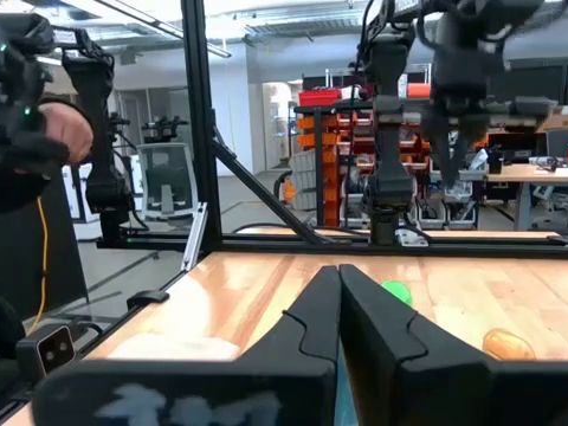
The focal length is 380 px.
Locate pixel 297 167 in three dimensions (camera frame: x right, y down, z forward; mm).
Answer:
(103, -334, 2817)

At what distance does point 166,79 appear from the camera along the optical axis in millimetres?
4665

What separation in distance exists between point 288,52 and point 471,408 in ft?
16.415

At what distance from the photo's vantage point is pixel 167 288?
0.638m

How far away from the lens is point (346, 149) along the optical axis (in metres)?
2.553

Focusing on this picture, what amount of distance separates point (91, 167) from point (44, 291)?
183.0 centimetres

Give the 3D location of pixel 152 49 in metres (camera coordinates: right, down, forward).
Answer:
(-1.565, -1.952, 4.616)

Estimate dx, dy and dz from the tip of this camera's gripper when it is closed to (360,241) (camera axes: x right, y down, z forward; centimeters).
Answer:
(14.5, 4.1, 68.5)

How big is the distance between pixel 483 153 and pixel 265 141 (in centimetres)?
308.1

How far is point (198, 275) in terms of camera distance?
69.0cm

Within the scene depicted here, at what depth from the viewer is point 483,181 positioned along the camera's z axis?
203.8 centimetres

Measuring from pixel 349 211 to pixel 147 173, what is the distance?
6.127 feet

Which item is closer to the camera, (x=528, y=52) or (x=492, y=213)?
(x=492, y=213)

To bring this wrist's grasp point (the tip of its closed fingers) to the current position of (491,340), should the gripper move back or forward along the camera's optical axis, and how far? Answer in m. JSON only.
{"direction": "forward", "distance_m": 0.280}

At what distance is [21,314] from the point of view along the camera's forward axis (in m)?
2.121

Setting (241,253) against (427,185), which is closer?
(241,253)

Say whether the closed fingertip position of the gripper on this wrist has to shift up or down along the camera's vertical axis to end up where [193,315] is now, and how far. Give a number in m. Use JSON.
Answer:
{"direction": "down", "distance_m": 0.124}

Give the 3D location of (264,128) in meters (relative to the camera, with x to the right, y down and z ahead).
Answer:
(-0.236, -1.048, 4.773)

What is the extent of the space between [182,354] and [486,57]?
0.441 m

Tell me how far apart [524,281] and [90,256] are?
129.39 inches

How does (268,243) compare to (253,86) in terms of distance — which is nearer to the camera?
(268,243)

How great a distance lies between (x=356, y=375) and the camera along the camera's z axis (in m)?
0.082

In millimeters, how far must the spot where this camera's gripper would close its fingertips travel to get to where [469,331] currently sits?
431

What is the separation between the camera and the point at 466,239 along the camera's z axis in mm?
757

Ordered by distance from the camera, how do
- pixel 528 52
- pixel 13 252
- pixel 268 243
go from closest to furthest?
1. pixel 268 243
2. pixel 13 252
3. pixel 528 52

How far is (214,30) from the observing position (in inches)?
178.86

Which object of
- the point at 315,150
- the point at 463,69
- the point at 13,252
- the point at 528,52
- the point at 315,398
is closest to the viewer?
the point at 315,398
